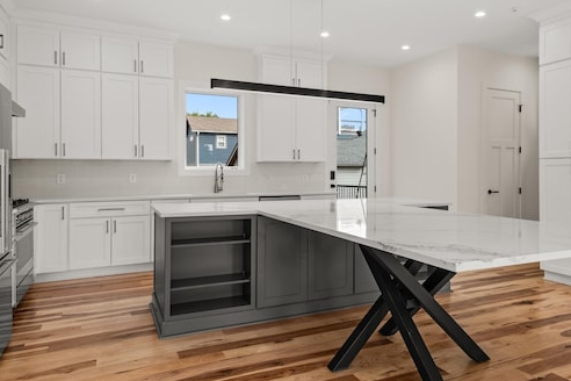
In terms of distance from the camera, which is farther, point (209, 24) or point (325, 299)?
point (209, 24)

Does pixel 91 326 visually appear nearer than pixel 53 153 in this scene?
Yes

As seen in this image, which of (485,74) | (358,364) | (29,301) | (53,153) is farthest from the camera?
(485,74)

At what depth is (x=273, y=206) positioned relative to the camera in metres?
3.49

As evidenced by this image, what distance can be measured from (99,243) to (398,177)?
423cm

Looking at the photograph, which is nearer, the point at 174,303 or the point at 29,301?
the point at 174,303

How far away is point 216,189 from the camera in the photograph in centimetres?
567

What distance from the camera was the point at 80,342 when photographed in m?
2.98

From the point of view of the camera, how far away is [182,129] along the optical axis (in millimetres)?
5581

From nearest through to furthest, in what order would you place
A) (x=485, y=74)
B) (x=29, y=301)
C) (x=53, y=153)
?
(x=29, y=301) < (x=53, y=153) < (x=485, y=74)

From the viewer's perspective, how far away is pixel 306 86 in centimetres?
587

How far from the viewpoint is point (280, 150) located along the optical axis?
229 inches

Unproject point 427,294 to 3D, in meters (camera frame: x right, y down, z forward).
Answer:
(0.73, 0.53, 2.23)

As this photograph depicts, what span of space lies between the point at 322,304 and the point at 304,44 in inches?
137

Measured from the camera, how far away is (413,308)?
2371 mm

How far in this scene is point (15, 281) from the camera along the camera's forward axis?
350 cm

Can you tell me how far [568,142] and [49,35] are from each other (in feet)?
17.6

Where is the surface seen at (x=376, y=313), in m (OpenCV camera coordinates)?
(0.52, 0.70, 2.52)

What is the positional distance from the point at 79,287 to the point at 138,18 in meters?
2.80

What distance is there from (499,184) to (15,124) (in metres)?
5.77

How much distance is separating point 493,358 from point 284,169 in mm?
4001

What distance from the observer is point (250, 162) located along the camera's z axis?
593 centimetres

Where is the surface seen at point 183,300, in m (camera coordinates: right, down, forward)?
(-0.73, 0.79, 3.29)
